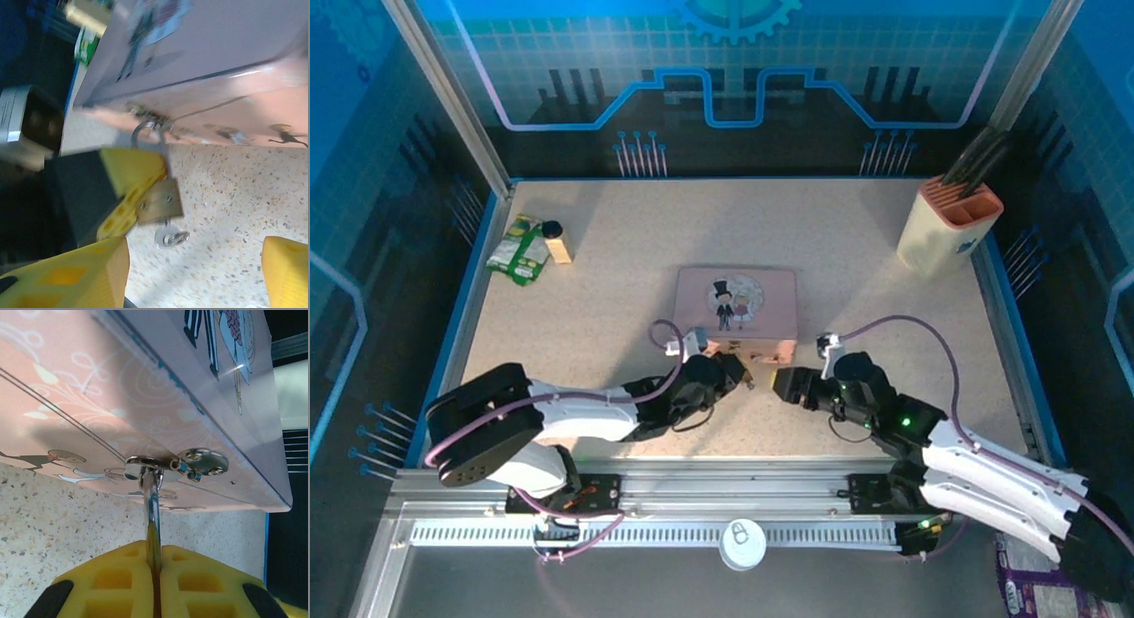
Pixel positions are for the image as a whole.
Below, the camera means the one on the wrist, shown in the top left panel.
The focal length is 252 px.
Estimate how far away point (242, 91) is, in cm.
10.9
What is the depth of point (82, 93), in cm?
23.9
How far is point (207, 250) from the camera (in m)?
0.22
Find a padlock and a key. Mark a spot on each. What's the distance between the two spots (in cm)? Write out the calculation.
Padlock: pixel (160, 199), depth ≈ 15.8 cm
Key: pixel (169, 236), depth ≈ 15.2 cm
Difference in the image plane ≈ 2.3 cm
Depth difference = 15.8 - 15.2 = 0.6 cm
Distance = √(difference in the image plane² + depth difference²) = √(2.3² + 0.6²) = 2.4 cm
